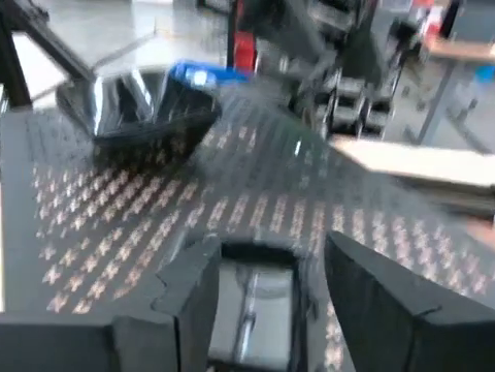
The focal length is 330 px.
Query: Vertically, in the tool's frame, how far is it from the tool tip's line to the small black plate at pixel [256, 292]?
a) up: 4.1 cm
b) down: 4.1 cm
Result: b)
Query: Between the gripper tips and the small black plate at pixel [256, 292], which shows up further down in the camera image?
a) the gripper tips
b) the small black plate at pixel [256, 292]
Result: b)
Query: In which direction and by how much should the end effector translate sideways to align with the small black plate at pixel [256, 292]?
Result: Left: 0.2 cm
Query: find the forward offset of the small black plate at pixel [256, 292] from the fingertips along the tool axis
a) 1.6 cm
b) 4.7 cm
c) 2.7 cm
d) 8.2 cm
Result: c)
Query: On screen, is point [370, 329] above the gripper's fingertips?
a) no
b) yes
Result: a)
